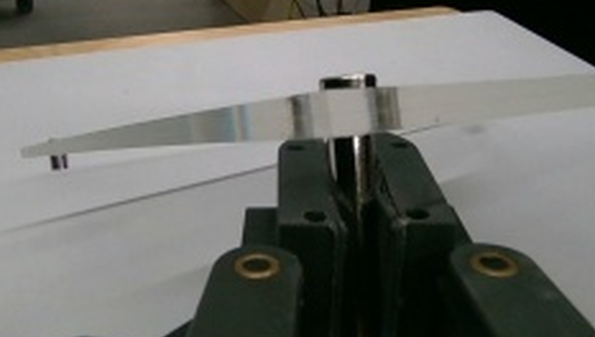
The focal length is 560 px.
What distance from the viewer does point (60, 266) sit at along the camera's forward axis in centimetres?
26.4

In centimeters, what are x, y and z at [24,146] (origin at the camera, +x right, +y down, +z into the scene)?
(-16.3, -1.3, 32.6)

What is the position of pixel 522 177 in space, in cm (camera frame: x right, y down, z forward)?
(15.6, 0.6, 38.9)

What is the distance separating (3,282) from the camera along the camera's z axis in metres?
0.252

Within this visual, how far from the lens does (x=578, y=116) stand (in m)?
0.478

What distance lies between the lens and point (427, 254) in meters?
0.078

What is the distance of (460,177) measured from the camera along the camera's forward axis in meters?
0.377

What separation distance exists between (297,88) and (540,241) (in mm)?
205

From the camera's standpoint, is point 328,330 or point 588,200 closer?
point 328,330

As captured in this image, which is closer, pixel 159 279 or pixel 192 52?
pixel 159 279

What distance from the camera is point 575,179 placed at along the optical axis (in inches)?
15.68

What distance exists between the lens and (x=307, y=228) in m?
0.079

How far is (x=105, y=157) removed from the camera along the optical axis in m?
0.332

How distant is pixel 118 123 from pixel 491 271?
32.5cm

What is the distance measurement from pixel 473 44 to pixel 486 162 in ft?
0.705

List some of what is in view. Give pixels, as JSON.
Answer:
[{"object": "metal corner post", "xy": [348, 80]}, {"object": "panel", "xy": [534, 98]}]

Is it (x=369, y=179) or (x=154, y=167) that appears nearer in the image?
(x=369, y=179)

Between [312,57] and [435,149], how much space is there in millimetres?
144
